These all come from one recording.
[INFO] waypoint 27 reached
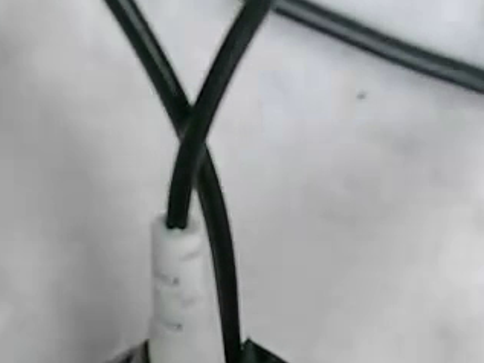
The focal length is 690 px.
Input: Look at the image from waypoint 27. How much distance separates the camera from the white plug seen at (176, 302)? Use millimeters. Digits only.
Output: 105
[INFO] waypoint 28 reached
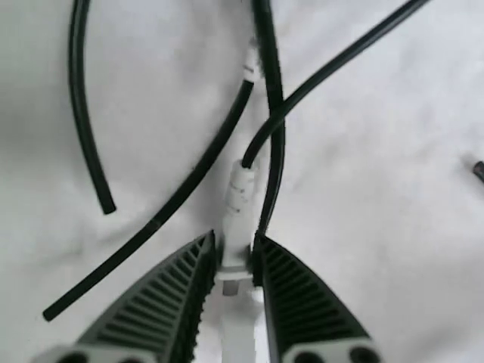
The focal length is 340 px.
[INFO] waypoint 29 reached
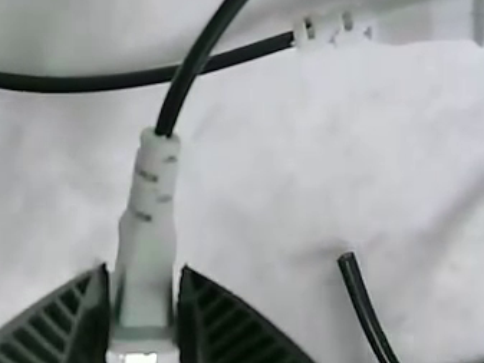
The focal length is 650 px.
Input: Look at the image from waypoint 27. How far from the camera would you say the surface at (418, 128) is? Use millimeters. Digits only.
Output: 139
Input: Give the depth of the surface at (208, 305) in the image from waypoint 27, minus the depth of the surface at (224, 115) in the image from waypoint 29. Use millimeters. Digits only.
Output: -31
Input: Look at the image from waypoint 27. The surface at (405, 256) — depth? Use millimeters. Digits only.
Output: 154
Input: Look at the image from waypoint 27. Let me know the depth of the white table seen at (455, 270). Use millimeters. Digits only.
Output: 155
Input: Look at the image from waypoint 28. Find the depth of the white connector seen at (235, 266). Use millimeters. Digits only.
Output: 119
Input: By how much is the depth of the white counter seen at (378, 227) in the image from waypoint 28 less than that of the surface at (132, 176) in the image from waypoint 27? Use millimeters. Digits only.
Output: 20
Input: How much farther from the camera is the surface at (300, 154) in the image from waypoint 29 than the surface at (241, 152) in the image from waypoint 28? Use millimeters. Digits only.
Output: 33
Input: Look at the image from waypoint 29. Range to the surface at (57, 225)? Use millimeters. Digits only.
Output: 148
